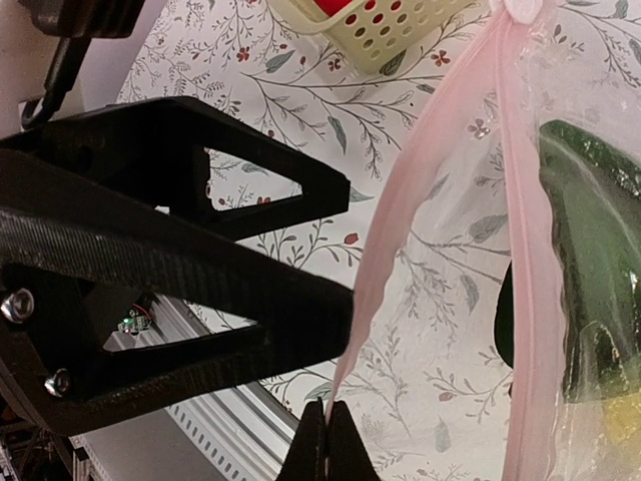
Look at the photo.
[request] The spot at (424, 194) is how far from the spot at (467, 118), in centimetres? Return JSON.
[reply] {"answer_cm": 6.2}
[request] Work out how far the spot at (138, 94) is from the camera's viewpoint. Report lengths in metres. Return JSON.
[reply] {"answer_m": 0.391}
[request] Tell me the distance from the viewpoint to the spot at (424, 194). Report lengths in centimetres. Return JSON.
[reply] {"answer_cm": 22.3}
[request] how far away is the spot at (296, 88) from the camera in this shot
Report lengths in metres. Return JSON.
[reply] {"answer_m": 0.272}
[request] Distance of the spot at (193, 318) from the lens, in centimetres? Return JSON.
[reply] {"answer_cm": 32.2}
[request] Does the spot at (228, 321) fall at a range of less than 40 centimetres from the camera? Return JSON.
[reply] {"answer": true}
